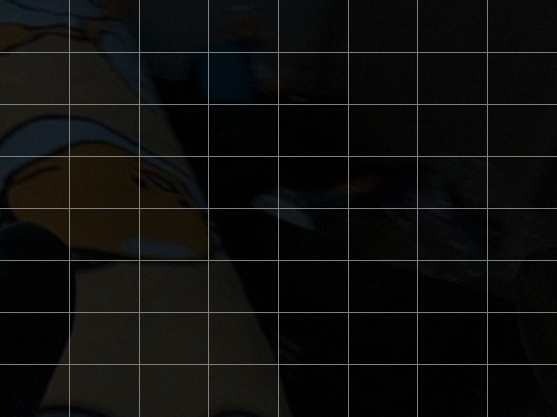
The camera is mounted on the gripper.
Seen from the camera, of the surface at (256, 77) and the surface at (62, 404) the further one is the surface at (256, 77).
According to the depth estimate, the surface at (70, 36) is 55 centimetres from the camera.
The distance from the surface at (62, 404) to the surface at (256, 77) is 102 centimetres.
